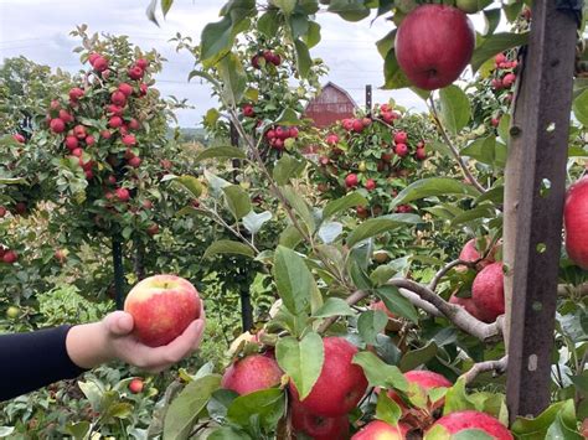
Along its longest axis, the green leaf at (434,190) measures 88 millimetres.
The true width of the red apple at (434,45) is 84 millimetres.
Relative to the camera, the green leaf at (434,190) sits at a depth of 1176 millimetres.
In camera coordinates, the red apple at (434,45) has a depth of 1011 millimetres.
